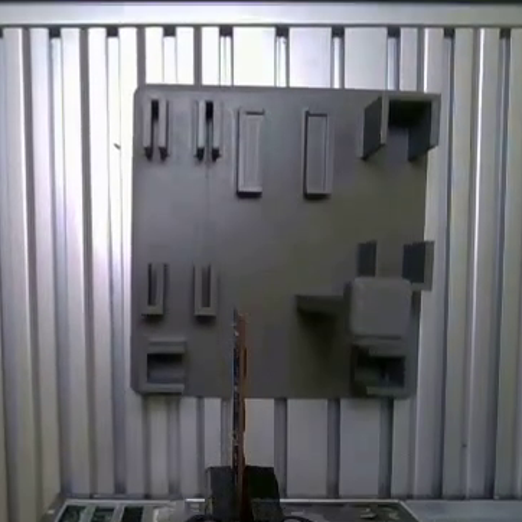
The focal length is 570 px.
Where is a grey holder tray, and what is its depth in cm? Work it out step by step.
Pixel: (277, 198)
Edge pixels: (280, 397), (286, 90)
Apparent span = √((286 − 280)² + (397 − 90)²) = 307 px
Actual span ≈ 21.4 cm
Distance = focal length × actual span ÷ apparent span = 570 × 21.4 ÷ 307 = 39.7 cm
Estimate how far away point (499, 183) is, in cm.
40.7
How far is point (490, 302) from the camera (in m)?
0.413
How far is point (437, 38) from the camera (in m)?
0.397
